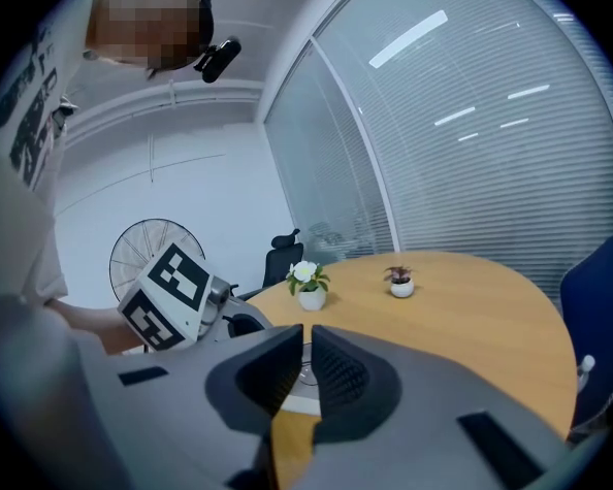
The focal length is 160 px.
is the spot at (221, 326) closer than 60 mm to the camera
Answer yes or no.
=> no
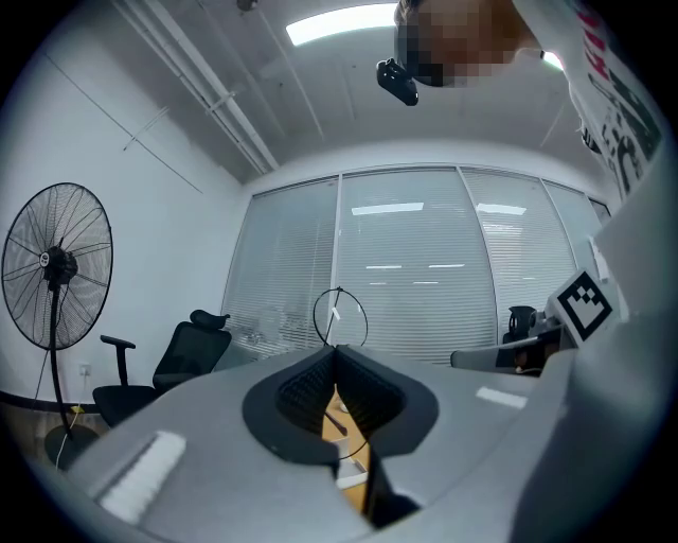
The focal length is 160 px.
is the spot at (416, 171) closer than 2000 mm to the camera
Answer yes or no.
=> yes
